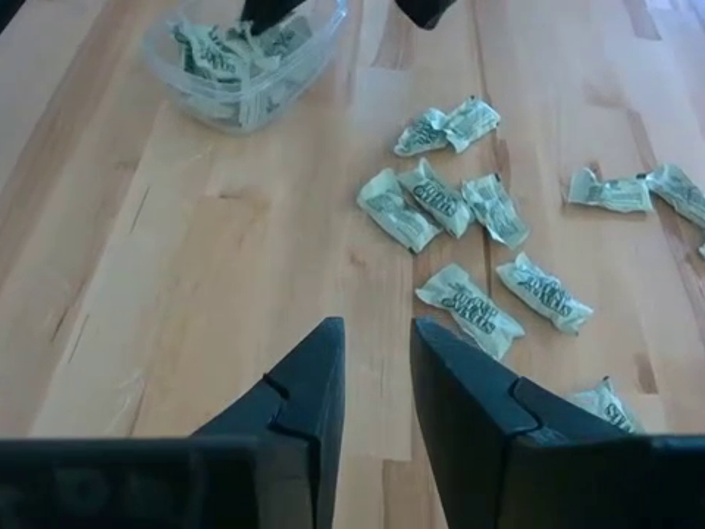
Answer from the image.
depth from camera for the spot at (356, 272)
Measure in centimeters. Close to 27.5 centimetres.
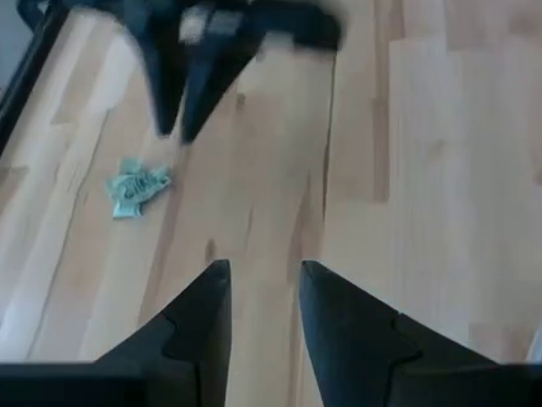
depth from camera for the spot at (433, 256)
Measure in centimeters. Close to 27.0 centimetres.
